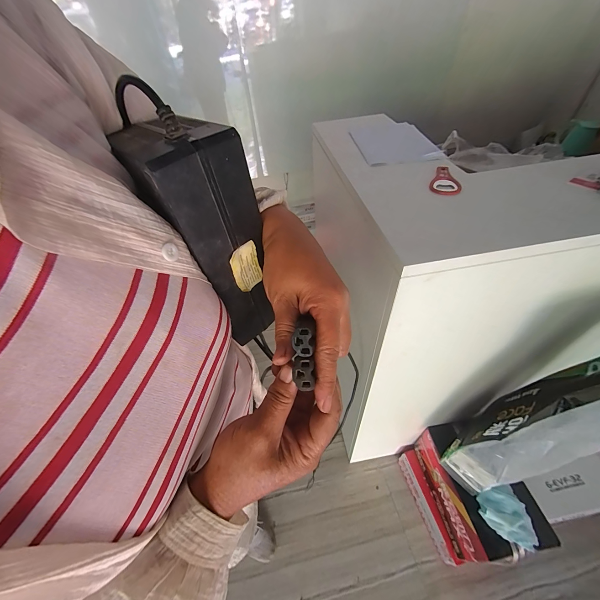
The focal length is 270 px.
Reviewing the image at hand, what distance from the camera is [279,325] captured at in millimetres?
217

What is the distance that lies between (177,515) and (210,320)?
14.1cm

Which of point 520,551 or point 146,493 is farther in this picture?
point 520,551

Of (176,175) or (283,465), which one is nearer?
(176,175)

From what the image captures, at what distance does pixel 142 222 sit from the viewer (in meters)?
0.17

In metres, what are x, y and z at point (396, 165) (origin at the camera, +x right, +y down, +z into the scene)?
(0.181, -0.251, 0.501)

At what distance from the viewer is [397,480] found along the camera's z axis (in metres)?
1.07

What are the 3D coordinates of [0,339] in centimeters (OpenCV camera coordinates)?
(-14.3, 1.9, 12.8)

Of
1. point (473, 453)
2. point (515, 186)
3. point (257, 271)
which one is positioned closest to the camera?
point (257, 271)

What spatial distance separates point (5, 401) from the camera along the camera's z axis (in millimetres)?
130

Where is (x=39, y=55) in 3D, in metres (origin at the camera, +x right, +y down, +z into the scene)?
(-0.150, -0.141, 0.155)

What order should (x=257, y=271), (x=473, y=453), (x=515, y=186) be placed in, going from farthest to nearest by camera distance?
(x=473, y=453) > (x=515, y=186) > (x=257, y=271)

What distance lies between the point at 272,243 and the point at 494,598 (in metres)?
1.33

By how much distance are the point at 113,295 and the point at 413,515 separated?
4.157 ft

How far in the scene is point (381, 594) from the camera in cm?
87.3

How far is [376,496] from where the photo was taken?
103.9 cm

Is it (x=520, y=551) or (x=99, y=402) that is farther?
(x=520, y=551)

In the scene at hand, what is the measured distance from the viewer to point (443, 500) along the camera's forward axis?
0.85 meters

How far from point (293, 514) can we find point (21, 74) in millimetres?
1285

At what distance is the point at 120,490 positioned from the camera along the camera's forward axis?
0.509ft

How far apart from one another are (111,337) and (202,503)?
0.459ft

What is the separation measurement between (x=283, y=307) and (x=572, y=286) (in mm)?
466

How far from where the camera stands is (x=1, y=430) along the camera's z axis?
0.13m
